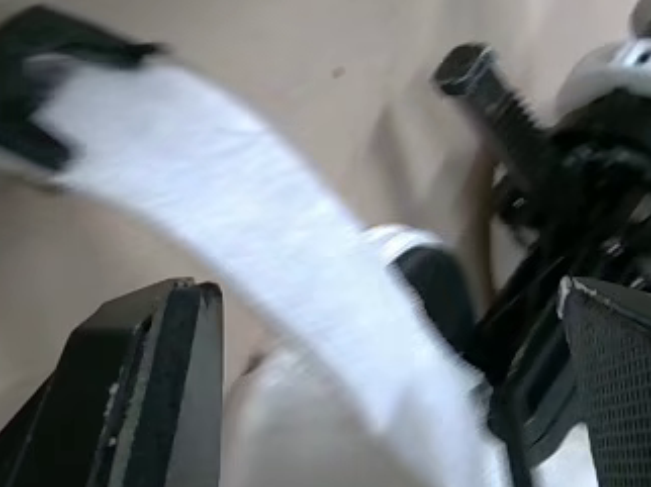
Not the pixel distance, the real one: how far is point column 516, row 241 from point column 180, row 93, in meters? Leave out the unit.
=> 0.151
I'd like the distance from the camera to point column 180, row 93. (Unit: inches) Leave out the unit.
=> 3.8
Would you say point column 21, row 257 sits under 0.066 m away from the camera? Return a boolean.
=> false
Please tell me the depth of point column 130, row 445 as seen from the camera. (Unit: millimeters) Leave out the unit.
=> 67
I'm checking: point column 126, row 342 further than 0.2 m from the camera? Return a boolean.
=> false
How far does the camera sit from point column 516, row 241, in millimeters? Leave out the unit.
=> 229
